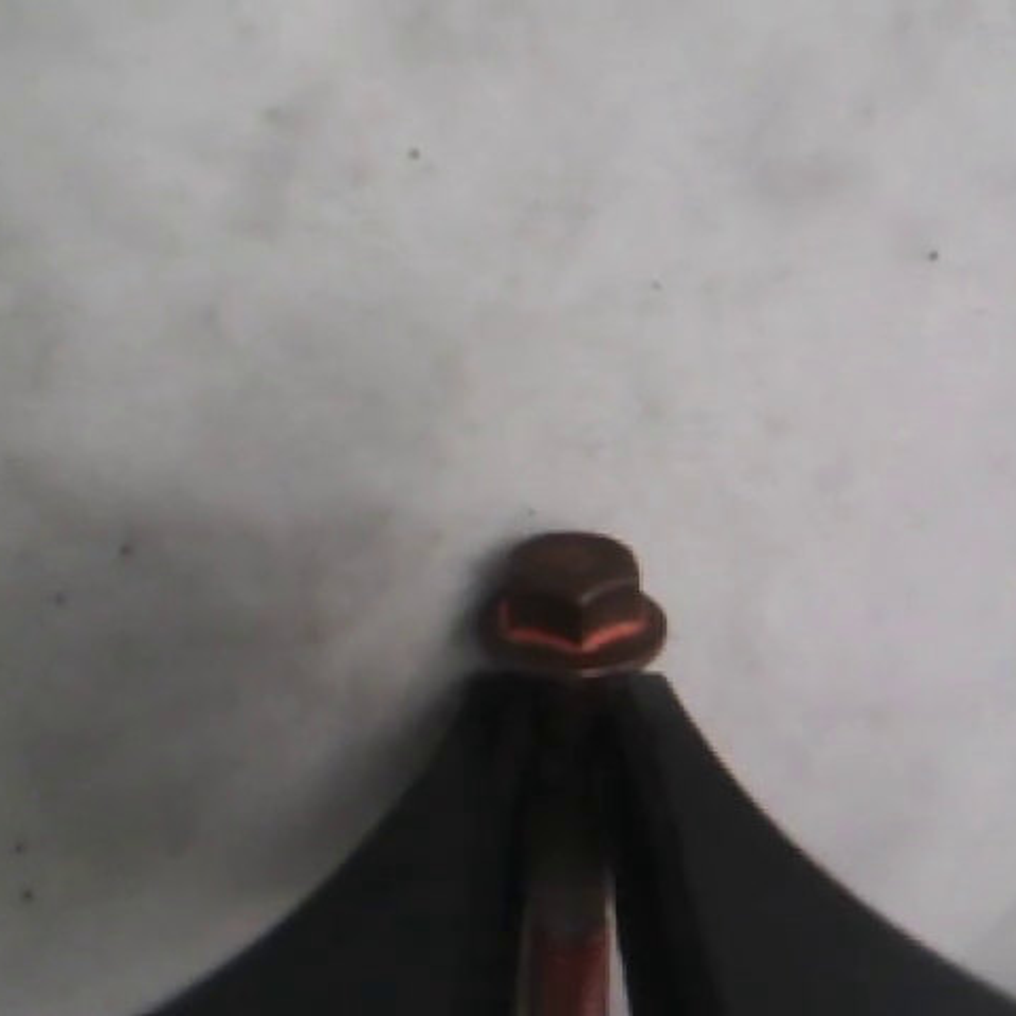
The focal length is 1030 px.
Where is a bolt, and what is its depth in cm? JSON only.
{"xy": [576, 604], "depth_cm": 10.8}
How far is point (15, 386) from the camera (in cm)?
9.7
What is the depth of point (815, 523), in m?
0.14
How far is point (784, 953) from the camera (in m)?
0.07
